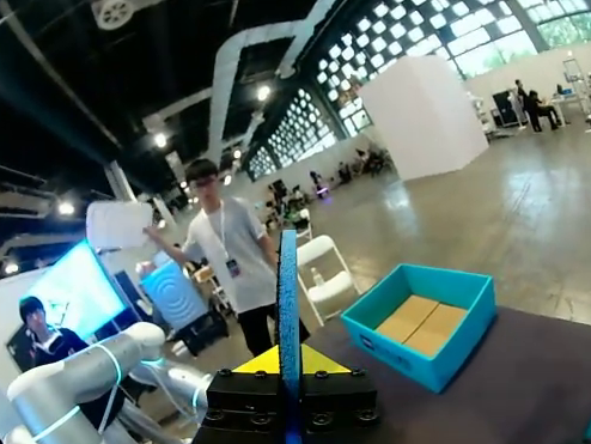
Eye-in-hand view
Q: Is the spot at column 303, row 42 more remote from the camera than the spot at column 200, row 308?
[1] No
[2] Yes
A: [2] Yes
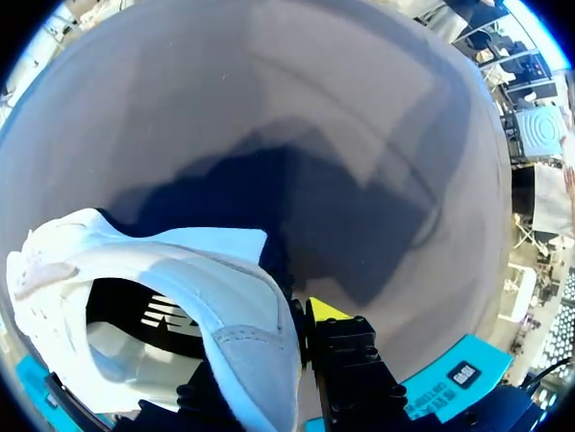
Q: Is the spot at column 412, row 303 more remote from the camera than the spot at column 244, row 190?
[1] No
[2] Yes
A: [2] Yes
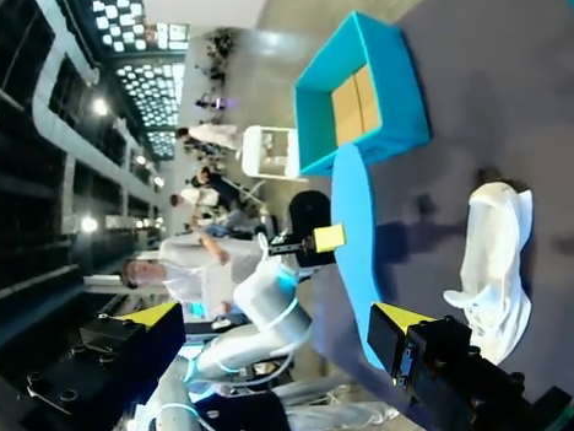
Q: Is the insole at column 355, row 230 more remote from the camera than the spot at column 476, row 63?
[1] No
[2] Yes
A: [1] No
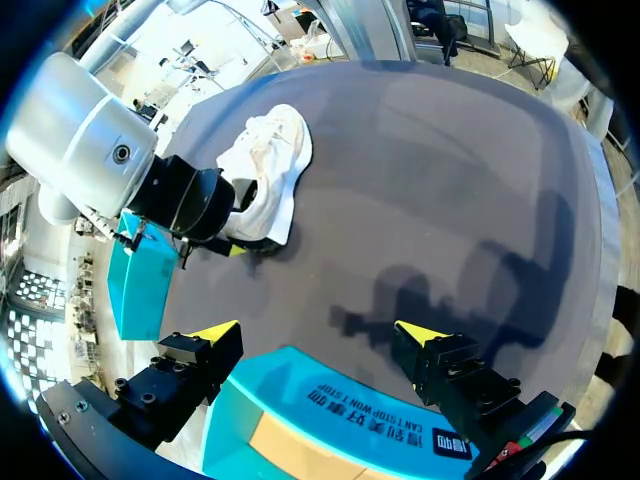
Q: Is the spot at column 244, row 381 more remote from the camera than the shoe at column 265, row 165?
[1] No
[2] Yes
A: [1] No
